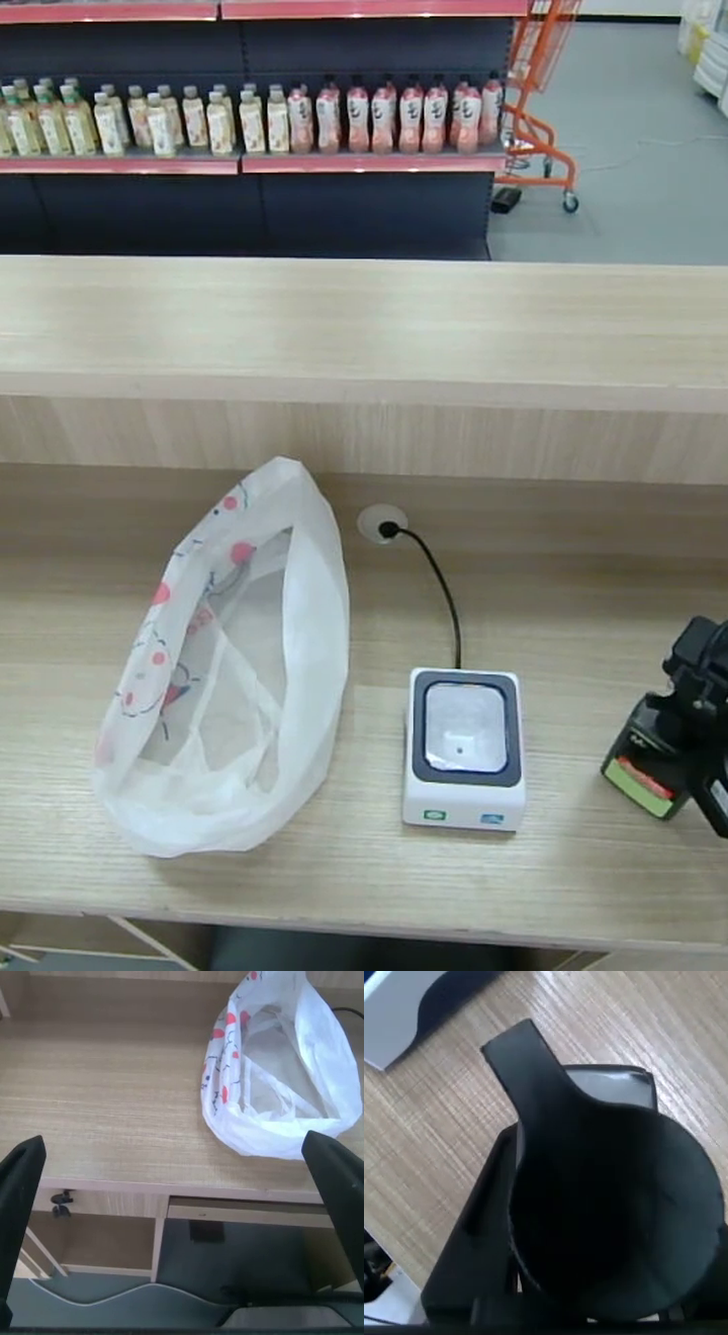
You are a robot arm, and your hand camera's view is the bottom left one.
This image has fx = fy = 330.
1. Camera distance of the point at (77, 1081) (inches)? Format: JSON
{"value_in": 19.6}
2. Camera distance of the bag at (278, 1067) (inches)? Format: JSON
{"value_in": 21.7}
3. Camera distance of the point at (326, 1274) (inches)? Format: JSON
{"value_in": 39.7}
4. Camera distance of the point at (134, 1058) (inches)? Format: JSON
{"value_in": 21.3}
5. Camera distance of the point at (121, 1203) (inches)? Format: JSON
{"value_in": 19.5}
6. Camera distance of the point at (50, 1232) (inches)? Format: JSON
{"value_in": 31.2}
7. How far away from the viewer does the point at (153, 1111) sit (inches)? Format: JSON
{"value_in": 19.0}
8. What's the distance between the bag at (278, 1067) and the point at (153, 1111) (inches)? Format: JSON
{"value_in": 8.6}
